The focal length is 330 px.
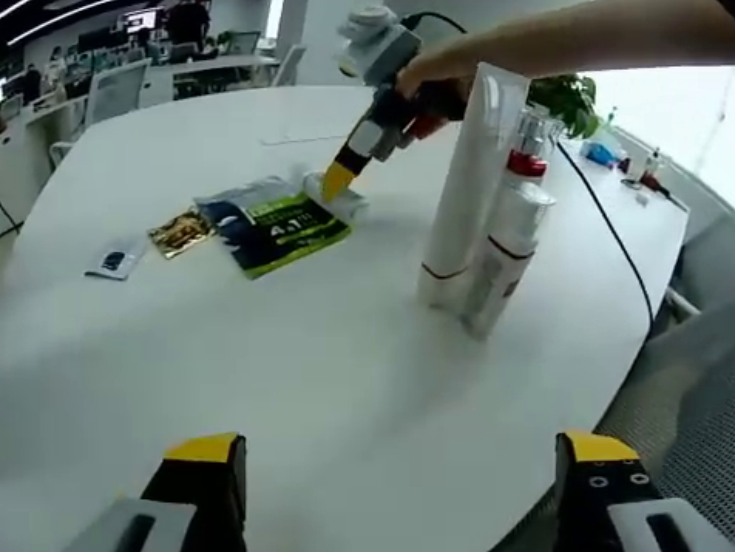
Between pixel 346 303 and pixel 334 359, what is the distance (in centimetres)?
5.4

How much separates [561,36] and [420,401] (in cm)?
30.6

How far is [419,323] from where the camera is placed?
252 millimetres

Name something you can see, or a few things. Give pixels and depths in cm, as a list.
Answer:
- green-and-silver foil pouch [274, 228]: 32.0 cm
- round white bench [289, 382]: 19.9 cm

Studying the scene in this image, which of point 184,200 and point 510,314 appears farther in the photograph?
point 184,200

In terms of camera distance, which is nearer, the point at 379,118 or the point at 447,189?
the point at 447,189

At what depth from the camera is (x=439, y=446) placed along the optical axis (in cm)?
17.7

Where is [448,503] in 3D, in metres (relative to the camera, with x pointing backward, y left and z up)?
(-0.149, -0.043, -0.129)

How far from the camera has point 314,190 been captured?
355 mm

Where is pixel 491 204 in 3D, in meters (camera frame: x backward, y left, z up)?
(-0.214, -0.086, 0.051)

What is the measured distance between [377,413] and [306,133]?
1.744 ft

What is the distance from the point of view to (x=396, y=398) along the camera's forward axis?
7.88 inches

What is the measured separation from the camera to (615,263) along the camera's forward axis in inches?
15.09

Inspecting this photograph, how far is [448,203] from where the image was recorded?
21.1cm

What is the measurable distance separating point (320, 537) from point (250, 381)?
0.107 m

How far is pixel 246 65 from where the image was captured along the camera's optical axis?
1.896m

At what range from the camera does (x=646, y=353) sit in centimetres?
25.6

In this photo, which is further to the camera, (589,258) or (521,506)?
(589,258)
